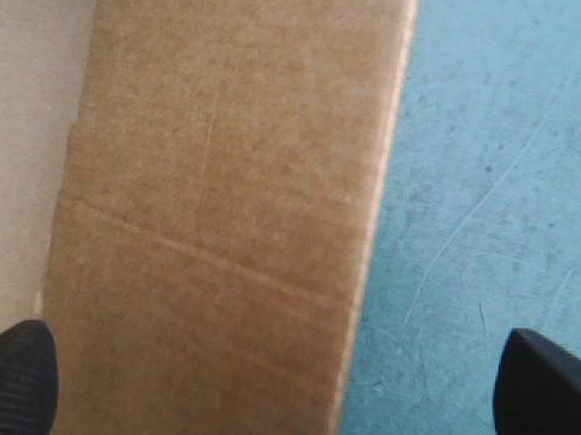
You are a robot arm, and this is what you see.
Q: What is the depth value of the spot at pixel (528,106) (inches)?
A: Around 8.9 in.
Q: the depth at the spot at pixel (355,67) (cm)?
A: Around 11.8 cm.
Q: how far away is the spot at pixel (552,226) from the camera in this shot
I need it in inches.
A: Around 8.9 in.
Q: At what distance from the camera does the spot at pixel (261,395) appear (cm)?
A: Around 12.5 cm.
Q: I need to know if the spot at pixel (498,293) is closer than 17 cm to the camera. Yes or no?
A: No.
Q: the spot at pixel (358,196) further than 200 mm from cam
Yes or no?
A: No.
